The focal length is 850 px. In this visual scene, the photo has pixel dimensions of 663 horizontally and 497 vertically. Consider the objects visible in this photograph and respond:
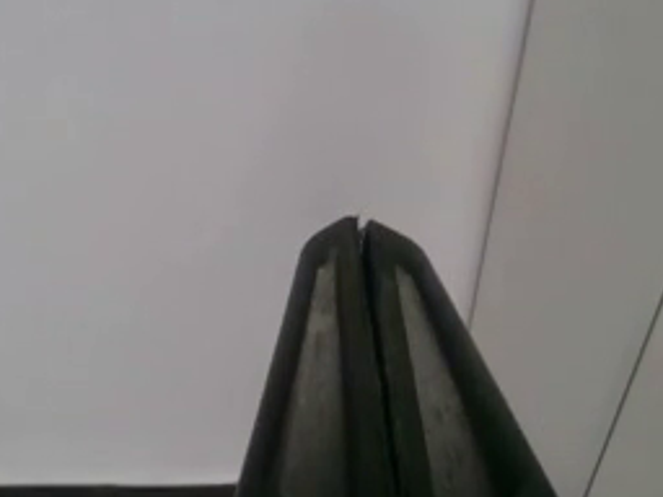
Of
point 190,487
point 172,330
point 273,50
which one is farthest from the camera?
point 190,487

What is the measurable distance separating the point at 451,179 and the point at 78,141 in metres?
0.29

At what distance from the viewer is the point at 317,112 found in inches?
24.92

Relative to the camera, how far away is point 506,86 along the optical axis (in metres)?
0.63

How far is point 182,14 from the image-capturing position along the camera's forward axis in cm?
58.5

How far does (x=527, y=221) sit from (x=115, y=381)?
0.42 meters

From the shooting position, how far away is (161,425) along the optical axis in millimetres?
838

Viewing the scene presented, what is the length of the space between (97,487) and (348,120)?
1.630 feet

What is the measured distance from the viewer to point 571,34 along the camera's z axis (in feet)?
1.69

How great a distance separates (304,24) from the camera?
1.947 ft

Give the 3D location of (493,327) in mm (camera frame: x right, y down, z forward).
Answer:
(127, 63, 680)

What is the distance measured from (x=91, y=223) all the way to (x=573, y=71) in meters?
0.39

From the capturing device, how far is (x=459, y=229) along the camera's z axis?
2.319 ft

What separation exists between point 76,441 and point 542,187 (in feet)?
1.77

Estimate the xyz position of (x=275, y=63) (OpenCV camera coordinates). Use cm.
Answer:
(-4.1, -13.1, 60.9)

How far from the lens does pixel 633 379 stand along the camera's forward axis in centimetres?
43.0

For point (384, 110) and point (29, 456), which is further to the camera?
point (29, 456)

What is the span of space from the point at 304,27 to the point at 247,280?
231mm

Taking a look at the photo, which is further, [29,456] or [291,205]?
[29,456]

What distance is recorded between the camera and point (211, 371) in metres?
0.79

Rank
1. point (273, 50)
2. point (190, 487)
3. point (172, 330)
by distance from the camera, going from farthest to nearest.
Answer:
point (190, 487), point (172, 330), point (273, 50)

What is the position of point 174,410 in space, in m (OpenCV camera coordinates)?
(-0.155, 0.159, 0.823)
